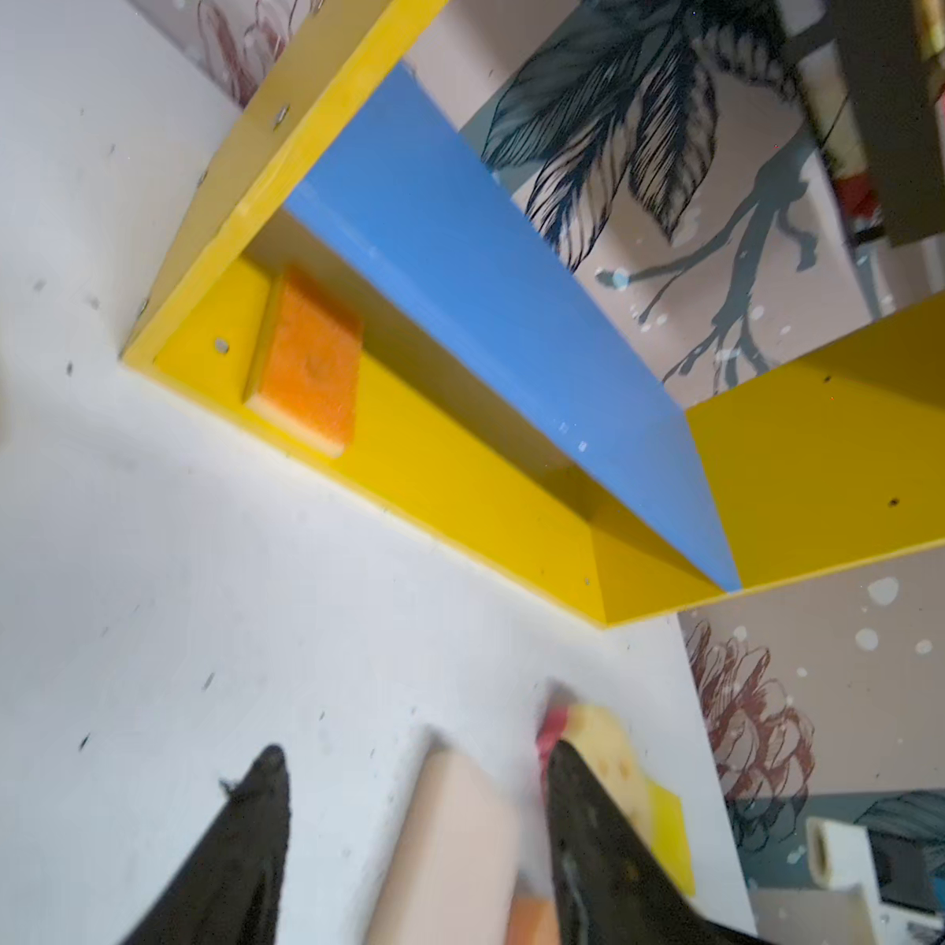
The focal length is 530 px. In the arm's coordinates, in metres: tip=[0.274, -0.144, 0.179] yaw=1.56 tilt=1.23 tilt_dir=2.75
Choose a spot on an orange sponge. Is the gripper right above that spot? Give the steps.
Orange sponge: pixel (300, 391)
Going straight down, the gripper lands at: (61, 815)
Offset right in the image ≈ 0.054 m
Offset up in the image ≈ 0.207 m
Image right, in the arm's axes = (cos(yaw), sin(yaw)) = (cos(1.56), sin(1.56)) = (0.011, 1.000)
Image up, in the arm's axes = (-sin(yaw), cos(yaw)) = (-1.000, 0.011)
Move = offset right × image right + offset up × image up = 0.054 × (0.011, 1.000) + 0.207 × (-1.000, 0.011) = (-0.206, 0.056) m
Target = tip + move = (0.274, -0.144) + (-0.206, 0.056) = (0.068, -0.088) m
Length of the move = √((-0.206)² + 0.056²) = 0.213 m
Lined up (within 0.02 m)? 0.213 ≥ 0.02, so no
